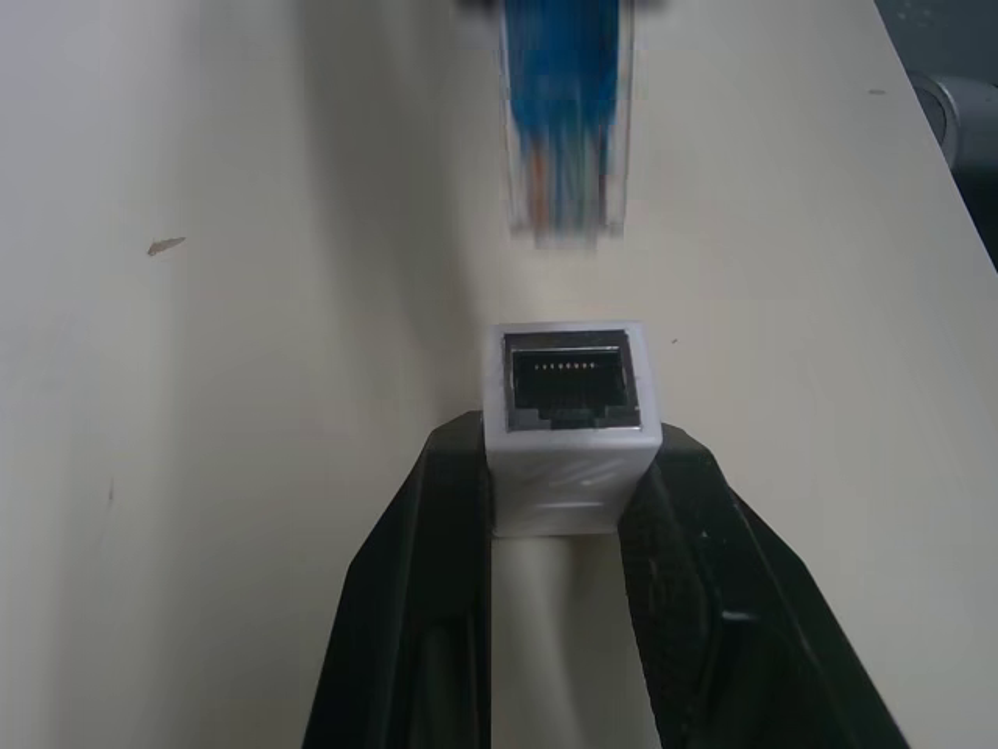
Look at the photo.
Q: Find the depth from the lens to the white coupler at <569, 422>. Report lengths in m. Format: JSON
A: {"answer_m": 0.075}
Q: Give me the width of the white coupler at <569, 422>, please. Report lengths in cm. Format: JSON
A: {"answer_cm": 2.1}
